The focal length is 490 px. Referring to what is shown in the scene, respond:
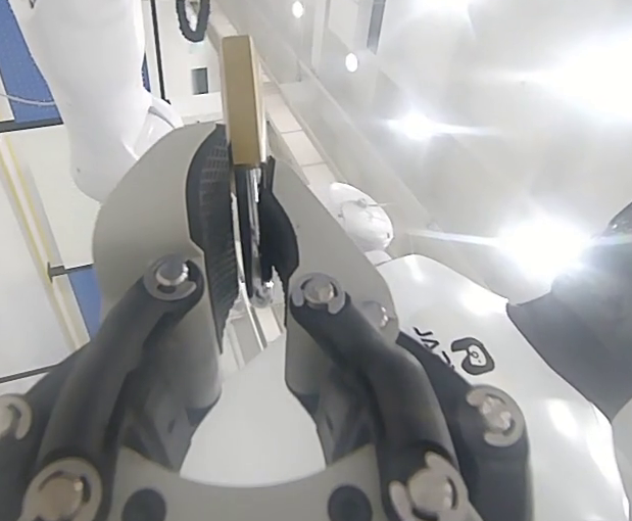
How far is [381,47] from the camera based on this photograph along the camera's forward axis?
5.377 meters

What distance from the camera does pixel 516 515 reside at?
7.1 cm

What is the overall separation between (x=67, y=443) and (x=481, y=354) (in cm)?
39.9

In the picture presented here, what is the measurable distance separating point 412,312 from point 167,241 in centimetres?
37.2

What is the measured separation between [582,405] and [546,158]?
4.642m

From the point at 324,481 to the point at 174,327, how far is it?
0.034 m

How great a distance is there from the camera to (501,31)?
14.243 feet

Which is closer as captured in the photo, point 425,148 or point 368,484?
point 368,484

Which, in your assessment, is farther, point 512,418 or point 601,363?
point 601,363

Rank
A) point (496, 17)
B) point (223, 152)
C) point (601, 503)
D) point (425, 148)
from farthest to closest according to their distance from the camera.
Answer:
point (425, 148) > point (496, 17) > point (601, 503) > point (223, 152)

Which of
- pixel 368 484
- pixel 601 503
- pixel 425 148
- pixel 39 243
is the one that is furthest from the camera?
pixel 425 148

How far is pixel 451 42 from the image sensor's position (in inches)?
187.02

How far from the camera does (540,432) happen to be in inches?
16.22

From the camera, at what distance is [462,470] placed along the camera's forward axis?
0.250ft

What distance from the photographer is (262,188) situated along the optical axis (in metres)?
0.116

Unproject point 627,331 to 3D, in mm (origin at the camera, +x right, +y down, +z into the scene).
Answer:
(297, 67, 503)

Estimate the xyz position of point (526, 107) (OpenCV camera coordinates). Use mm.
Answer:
(1941, -1396, 4497)

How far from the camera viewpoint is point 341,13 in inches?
221.95

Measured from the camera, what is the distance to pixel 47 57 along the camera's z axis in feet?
0.912

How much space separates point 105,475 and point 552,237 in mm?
5253

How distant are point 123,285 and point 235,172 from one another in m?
0.038

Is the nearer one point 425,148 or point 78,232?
point 78,232

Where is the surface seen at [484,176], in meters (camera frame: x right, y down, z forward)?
(1.719, -0.861, 5.086)
